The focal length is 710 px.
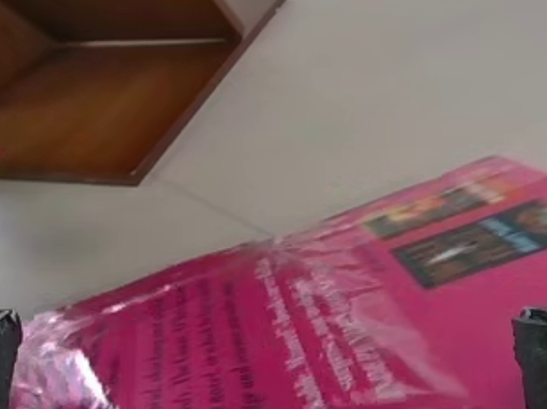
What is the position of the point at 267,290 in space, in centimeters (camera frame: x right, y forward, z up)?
(-0.2, 20.2, -2.5)

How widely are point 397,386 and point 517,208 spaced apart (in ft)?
0.28

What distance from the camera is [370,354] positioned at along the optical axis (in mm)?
161

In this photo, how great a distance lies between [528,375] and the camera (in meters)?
0.10

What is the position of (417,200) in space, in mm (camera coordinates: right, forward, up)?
(45, 232, 1)

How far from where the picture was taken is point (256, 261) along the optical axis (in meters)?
0.22

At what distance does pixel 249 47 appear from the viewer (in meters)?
0.52

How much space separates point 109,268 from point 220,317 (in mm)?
133

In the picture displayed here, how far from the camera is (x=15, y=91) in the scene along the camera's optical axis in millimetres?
504

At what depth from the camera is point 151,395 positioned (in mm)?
169

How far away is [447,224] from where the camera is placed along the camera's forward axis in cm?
21.2

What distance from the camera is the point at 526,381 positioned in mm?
101

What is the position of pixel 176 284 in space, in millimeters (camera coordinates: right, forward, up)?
(-31, 222, -26)

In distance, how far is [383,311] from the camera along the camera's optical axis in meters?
0.18
